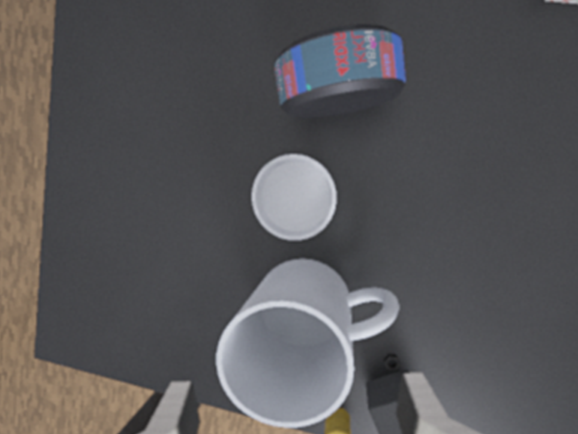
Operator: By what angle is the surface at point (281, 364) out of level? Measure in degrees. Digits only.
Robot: 90
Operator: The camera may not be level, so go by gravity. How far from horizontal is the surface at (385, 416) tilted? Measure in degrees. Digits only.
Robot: 0
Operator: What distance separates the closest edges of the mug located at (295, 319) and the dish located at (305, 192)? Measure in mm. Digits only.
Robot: 21
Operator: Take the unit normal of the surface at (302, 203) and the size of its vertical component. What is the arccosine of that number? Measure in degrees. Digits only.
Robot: 0
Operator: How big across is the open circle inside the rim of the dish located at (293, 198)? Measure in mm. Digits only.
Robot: 63
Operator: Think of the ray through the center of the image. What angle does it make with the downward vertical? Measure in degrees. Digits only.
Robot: 11
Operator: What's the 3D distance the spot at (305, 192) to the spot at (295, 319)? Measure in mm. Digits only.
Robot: 114
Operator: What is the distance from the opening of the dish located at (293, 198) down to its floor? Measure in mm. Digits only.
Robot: 13
